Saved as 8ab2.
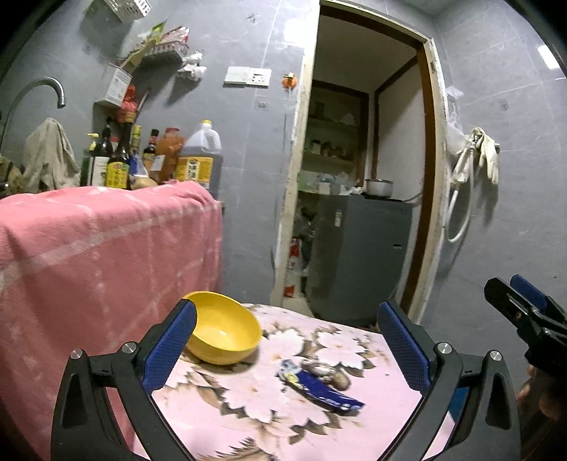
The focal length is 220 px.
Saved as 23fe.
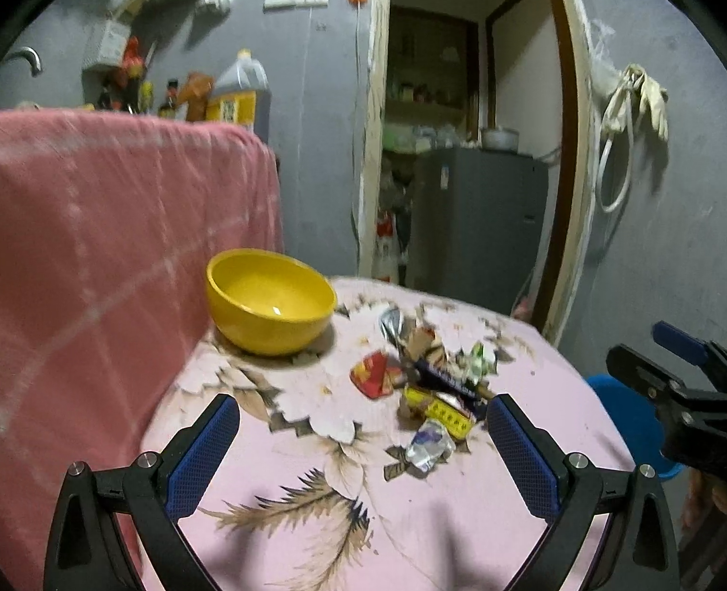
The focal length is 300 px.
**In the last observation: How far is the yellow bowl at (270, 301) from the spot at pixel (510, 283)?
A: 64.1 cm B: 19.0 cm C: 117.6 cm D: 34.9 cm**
C

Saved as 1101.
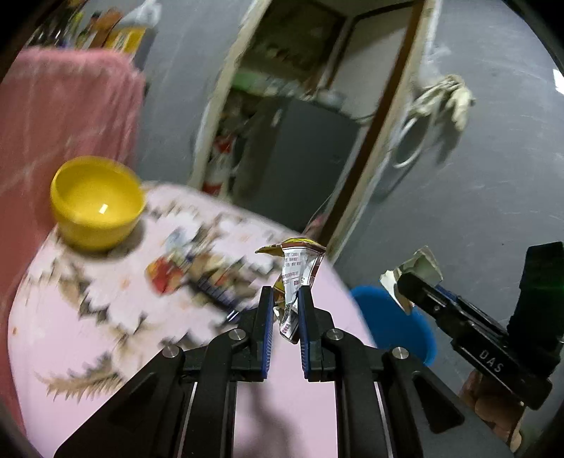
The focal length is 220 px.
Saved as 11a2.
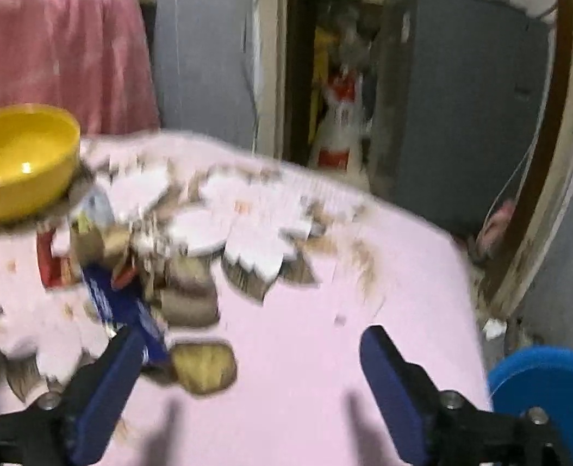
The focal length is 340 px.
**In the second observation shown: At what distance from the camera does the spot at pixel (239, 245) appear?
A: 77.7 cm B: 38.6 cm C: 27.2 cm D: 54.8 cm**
B

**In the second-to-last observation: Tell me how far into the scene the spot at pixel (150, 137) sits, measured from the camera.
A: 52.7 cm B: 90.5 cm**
A

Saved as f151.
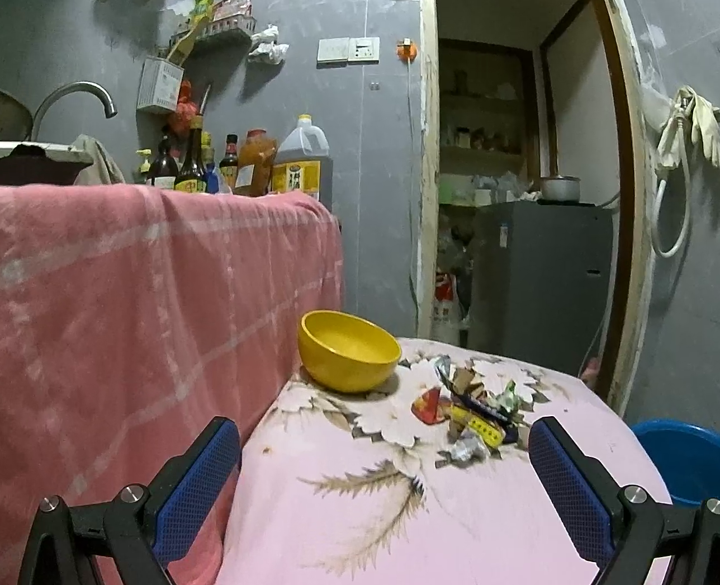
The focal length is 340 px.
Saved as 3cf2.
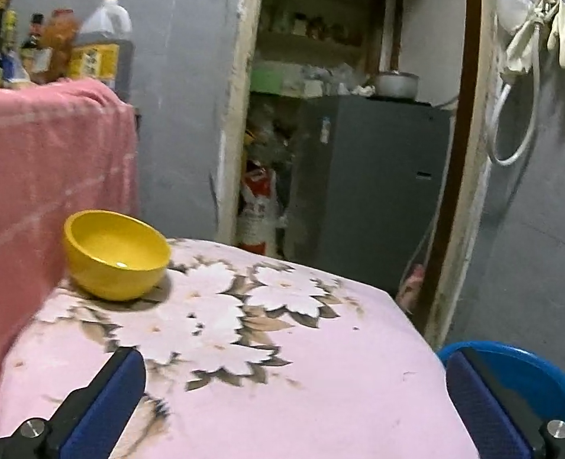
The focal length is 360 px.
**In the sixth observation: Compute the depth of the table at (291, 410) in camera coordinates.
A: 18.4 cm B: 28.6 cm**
B

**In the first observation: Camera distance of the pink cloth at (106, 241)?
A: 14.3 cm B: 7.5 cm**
A

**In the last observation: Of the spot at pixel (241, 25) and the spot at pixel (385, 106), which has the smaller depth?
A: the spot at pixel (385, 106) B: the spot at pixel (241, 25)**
B

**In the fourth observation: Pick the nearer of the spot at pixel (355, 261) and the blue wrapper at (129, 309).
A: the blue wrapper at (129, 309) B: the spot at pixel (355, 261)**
A

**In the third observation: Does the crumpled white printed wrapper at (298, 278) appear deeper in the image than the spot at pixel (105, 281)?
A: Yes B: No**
B

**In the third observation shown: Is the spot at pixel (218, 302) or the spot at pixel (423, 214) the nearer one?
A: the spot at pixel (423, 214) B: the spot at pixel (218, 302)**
B

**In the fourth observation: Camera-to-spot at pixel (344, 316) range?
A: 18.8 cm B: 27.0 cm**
A

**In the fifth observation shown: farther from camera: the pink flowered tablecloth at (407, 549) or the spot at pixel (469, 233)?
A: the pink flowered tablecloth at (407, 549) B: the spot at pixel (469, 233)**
B

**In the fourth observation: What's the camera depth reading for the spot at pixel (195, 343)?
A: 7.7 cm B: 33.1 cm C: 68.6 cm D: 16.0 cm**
D

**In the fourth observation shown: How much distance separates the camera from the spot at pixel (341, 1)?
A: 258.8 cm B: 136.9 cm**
B

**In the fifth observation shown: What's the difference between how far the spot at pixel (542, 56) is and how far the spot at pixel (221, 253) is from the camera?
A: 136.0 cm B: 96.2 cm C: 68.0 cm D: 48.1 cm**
A

